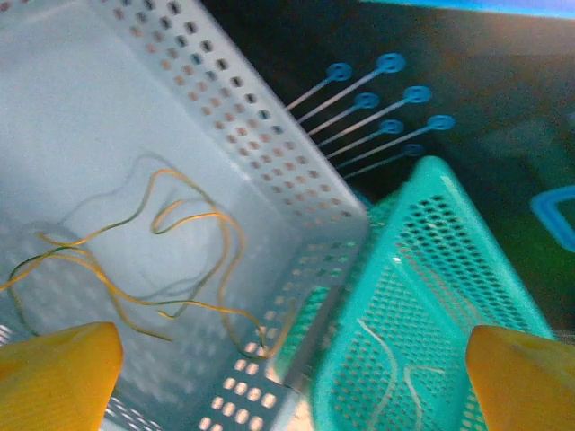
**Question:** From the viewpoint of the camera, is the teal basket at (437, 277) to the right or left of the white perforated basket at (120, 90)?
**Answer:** right

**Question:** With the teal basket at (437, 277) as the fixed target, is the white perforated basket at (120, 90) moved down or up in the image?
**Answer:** down

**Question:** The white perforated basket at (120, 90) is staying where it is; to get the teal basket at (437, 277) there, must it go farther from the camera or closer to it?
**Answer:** closer

